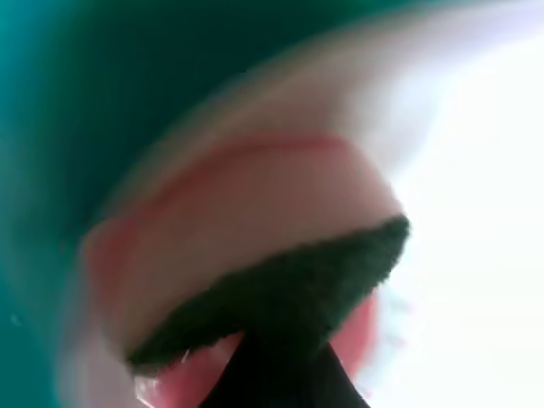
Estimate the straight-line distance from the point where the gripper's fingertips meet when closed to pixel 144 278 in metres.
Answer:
0.04

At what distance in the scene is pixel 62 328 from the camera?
0.361 feet

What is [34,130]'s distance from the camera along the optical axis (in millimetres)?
86

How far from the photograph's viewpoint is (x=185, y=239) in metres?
0.09

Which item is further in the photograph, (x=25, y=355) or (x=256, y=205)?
(x=25, y=355)

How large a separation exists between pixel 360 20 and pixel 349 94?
0.01 m

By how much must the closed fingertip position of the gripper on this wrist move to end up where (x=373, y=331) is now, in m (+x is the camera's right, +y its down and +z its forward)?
(0.027, 0.002, 0.008)

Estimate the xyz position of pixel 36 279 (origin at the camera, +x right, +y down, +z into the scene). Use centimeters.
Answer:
(-6.5, 2.1, 10.4)

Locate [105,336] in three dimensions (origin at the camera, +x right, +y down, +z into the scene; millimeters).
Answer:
(-48, 38, 108)

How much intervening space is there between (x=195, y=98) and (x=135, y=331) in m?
0.06

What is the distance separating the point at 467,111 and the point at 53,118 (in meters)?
0.09

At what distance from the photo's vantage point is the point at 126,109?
0.09m

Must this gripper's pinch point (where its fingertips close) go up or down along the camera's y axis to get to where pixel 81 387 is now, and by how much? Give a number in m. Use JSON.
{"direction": "down", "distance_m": 0.023}

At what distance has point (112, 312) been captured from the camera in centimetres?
10.3

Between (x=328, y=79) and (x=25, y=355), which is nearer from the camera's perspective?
(x=328, y=79)

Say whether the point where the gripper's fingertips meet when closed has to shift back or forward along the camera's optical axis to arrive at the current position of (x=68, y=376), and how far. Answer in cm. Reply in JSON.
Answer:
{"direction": "forward", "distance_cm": 1.9}

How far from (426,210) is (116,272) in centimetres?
8.3

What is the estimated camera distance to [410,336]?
4.09 inches

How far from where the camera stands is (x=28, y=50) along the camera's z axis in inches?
3.03

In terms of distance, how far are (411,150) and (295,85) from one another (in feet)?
0.10

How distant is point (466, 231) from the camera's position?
0.09 m

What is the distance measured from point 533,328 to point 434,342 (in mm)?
28

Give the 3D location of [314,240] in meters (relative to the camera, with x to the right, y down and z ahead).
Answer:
(0.010, 0.008, 0.084)

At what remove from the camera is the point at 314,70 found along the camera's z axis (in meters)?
0.08
